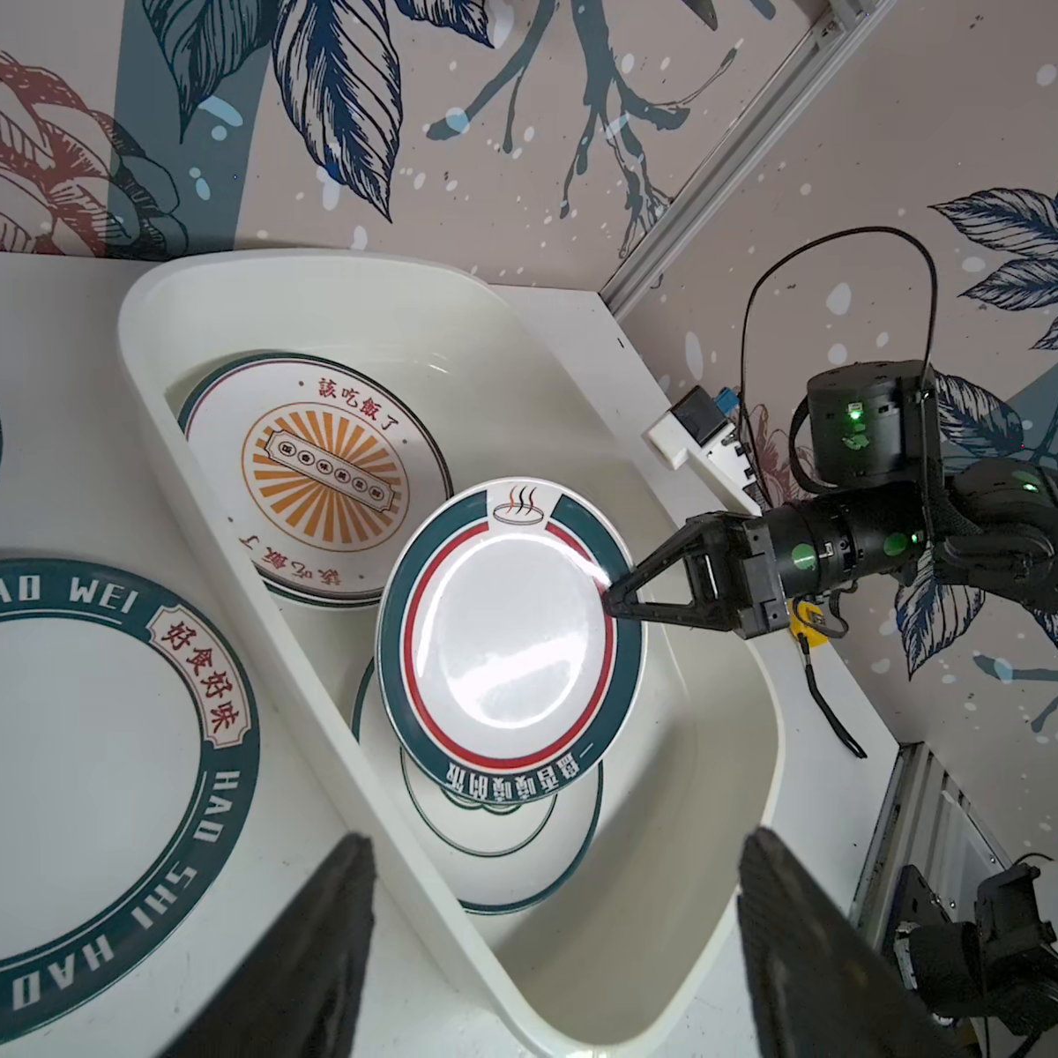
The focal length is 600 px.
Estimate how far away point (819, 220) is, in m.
0.728
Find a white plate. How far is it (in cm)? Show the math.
Position in the image: (509, 666)
Edge pixels: (475, 488), (541, 796)
Size in pixels = √((541 − 475)² + (796 − 488)²) = 315 px
Physical size ≈ 17.8 cm
Distance = focal length × physical size ÷ size in pixels = 600 × 17.8 ÷ 315 = 33.9 cm
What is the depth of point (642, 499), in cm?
50.8
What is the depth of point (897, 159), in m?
0.664
